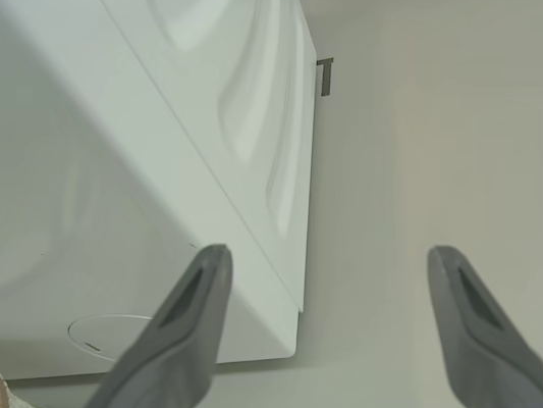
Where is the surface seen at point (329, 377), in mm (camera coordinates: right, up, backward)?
(52, -158, -438)

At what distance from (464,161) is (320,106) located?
0.794 ft

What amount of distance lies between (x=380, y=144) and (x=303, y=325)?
0.266 metres

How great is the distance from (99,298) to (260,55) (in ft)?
0.878

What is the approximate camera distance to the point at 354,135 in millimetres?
665

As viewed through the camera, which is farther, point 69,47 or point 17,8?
point 69,47

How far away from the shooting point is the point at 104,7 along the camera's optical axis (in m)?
0.244

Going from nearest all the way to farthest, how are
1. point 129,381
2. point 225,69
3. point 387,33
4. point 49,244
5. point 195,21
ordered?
point 129,381
point 49,244
point 195,21
point 225,69
point 387,33

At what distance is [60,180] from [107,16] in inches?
3.21

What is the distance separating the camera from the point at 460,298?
9.5cm

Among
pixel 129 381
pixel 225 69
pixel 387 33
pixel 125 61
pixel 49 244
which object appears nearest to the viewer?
pixel 129 381

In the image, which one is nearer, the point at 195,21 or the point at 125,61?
the point at 125,61

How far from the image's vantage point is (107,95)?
237 mm

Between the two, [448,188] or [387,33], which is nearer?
[448,188]

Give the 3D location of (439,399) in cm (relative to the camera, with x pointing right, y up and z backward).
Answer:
(13.8, -16.1, -39.0)

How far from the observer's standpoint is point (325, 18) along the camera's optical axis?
35.77 inches

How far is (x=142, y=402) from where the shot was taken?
7.5 centimetres

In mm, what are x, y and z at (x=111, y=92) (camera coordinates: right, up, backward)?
(-73, 50, -241)

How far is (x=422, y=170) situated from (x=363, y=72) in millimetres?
239

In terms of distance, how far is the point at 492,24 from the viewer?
0.726 m

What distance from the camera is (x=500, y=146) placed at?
22.06 inches

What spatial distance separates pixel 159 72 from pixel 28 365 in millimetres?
336

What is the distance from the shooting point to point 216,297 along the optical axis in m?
0.101
